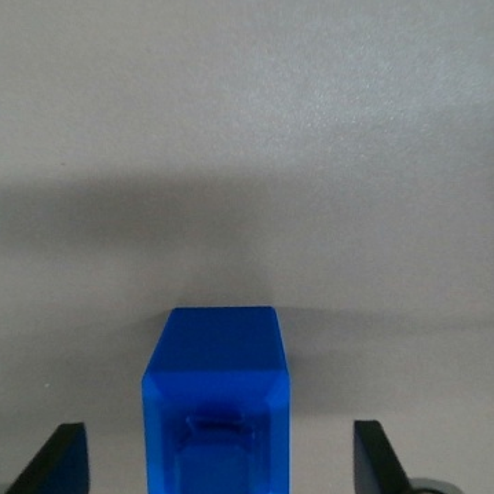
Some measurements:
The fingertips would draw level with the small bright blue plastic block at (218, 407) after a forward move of 7 millimetres.
